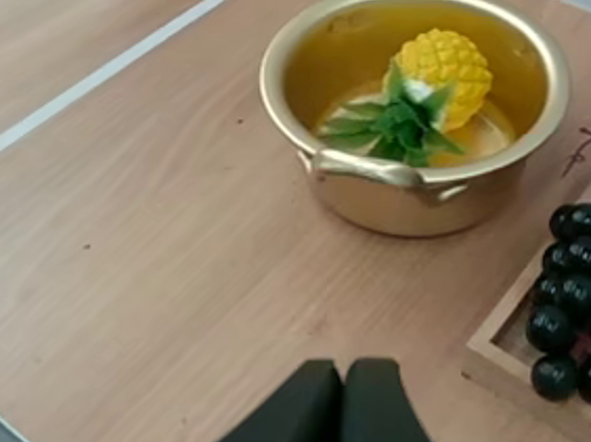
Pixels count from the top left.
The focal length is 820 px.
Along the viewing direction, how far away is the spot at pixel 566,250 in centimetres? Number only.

36.3

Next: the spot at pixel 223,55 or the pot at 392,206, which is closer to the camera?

pot at 392,206

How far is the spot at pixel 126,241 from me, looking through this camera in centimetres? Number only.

46.3

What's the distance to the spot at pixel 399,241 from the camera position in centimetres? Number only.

44.4

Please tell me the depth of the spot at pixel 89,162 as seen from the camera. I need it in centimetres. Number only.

50.6

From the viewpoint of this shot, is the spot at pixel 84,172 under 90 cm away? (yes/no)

Yes

